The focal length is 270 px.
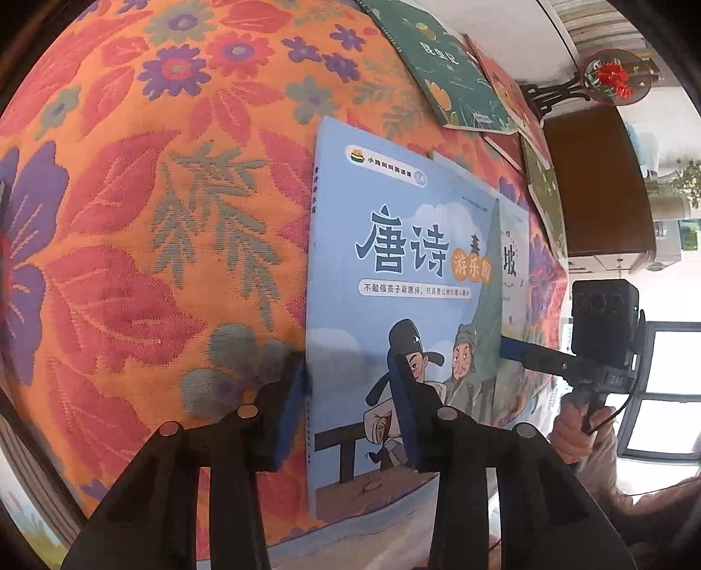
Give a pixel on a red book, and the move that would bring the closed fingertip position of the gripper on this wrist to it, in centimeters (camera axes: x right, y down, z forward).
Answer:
[508,88], offset (27.0, -37.5, 16.2)

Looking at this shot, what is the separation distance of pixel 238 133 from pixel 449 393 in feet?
0.658

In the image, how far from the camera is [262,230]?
0.351ft

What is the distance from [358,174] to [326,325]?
7.9 cm

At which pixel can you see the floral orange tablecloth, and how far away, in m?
(145, 246), 0.080 m

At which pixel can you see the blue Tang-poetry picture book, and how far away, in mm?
(403,281), 147 mm

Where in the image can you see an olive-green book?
[546,193]

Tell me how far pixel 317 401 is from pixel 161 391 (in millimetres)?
71

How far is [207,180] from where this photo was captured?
3.67 inches

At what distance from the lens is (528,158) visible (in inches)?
10.09

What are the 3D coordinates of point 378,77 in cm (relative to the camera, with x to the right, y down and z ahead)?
(2.1, -14.9, 14.3)

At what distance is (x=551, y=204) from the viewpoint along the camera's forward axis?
302 millimetres

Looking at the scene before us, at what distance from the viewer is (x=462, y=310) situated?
17.7 cm

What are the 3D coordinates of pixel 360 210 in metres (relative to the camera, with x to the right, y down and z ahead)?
(0.007, -0.041, 0.133)

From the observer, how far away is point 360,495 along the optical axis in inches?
5.22

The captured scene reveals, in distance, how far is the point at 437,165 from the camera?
166 millimetres

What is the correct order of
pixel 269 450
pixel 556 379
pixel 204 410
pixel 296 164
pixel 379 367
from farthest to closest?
pixel 556 379 > pixel 379 367 > pixel 296 164 > pixel 204 410 > pixel 269 450

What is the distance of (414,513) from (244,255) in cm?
22.9

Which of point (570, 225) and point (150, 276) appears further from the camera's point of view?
point (570, 225)

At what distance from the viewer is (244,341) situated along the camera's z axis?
0.103m

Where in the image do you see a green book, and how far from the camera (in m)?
[443, 70], 0.180 m

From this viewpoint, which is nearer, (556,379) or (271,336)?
(271,336)
